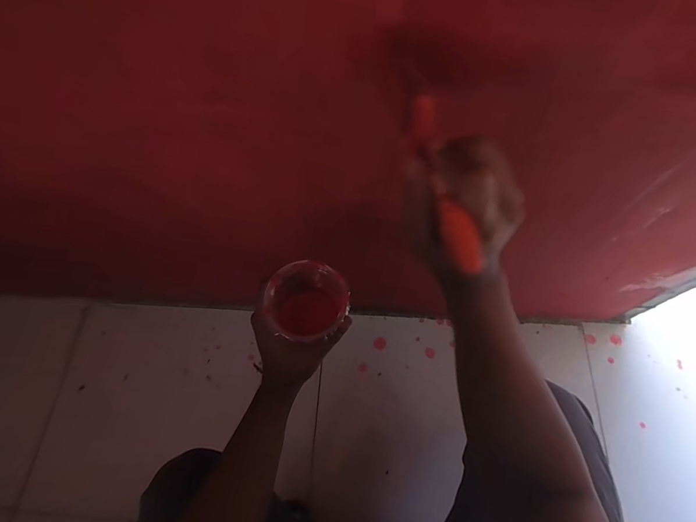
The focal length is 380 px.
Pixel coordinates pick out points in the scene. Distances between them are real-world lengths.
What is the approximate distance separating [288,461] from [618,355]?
76.6 centimetres

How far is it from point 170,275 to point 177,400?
361 millimetres

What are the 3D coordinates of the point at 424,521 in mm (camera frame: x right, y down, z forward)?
(145, 491, 709)

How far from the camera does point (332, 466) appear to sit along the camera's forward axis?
31.31 inches

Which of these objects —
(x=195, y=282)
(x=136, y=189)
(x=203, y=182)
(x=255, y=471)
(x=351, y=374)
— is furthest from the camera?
(x=351, y=374)

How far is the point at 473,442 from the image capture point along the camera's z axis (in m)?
0.365

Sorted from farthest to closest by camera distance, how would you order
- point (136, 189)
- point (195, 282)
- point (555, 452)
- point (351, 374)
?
point (351, 374) → point (195, 282) → point (136, 189) → point (555, 452)

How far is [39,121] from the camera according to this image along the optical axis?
0.374m

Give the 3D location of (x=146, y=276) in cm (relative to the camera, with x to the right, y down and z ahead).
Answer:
(-36.3, 2.8, 67.6)

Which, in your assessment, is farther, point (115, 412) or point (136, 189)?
point (115, 412)

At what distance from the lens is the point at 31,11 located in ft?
1.090

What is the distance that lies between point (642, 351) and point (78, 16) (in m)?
1.143

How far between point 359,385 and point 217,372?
0.347 m

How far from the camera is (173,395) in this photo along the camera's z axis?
902 mm

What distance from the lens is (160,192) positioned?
2.025 ft

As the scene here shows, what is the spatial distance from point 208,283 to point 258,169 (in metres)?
0.263

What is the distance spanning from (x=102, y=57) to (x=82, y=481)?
90.2 cm

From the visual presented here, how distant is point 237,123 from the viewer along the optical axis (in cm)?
69.0

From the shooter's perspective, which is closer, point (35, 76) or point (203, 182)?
point (35, 76)

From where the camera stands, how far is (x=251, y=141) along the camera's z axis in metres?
0.733

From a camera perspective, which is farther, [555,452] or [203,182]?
[203,182]

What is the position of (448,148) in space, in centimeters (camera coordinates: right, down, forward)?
(6.1, -6.8, 22.6)

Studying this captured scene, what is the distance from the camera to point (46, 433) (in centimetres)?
86.3
